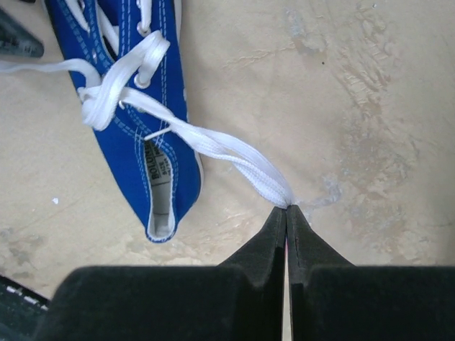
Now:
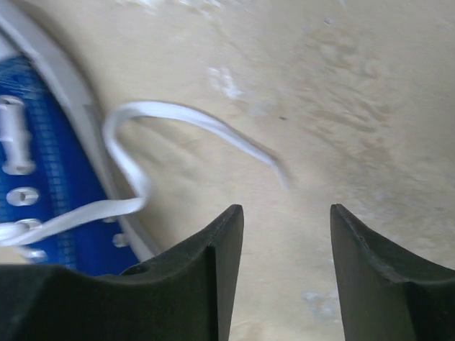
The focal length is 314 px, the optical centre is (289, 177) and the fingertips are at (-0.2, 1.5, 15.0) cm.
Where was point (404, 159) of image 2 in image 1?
[389, 116]
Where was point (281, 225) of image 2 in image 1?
[294, 142]
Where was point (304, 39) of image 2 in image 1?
[355, 12]
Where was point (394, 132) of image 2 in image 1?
[388, 96]
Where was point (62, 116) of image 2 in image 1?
out of view
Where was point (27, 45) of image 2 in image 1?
out of view
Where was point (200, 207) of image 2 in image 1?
[239, 113]
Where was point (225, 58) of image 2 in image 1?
[298, 4]
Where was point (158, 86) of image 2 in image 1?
[243, 6]
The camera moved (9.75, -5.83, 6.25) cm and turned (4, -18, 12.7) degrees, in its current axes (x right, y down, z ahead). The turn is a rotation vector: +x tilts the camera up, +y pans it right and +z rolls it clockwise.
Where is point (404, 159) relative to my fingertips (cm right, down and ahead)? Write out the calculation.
Match in image 1: (389, 116)
Lens distortion: small
With the camera's turn undone = (389, 116) rotated by (-4, 18, -12.7) degrees = (494, 95)
Shift in x = 494 - 404 = 90 px
Pixels from centre = 494 - 289 = 205 px
Depth = (focal length * move right - pixels from centre * move ahead) / shift = (314 * 9.75 - 205 * 6.25) / 90 = (3061.5 - 1281.25) / 90 = 1780.25 / 90 = 19.8 cm
Right of the camera = (x - centre x) * depth / focal length = (404 - 289) * 19.8 / 314 = 7.3 cm
Down from the camera = (y - centre y) * depth / focal length = (159 - 177) * 19.8 / 314 = -1.1 cm
From the fingertips = (right, down, depth) - fingertips = (7.3, -1.1, 19.8) - (-0.2, 1.5, 15.0) = (7.5, -2.6, 4.8) cm
Between the fingers? no
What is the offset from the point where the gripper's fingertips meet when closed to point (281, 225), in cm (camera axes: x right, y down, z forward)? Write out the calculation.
Match in image 1: (294, 142)
Lens distortion: small
With the camera's turn undone = (294, 142) rotated by (-4, 18, -12.7) degrees = (389, 151)
Shift in x = 389 - 281 = 108 px
Pixels from centre = 389 - 289 = 100 px
Depth = (focal length * move right - pixels from centre * move ahead) / shift = (314 * 9.75 - 100 * 6.25) / 108 = (3061.5 - 625) / 108 = 2436.5 / 108 = 22.6 cm
Right of the camera = (x - centre x) * depth / focal length = (281 - 289) * 22.6 / 314 = -0.6 cm
Down from the camera = (y - centre y) * depth / focal length = (225 - 177) * 22.6 / 314 = 3.5 cm
From the fingertips = (right, down, depth) - fingertips = (-0.6, 3.5, 22.6) - (-0.2, 1.5, 15.0) = (-0.4, 2.0, 7.6) cm
Between the fingers? no
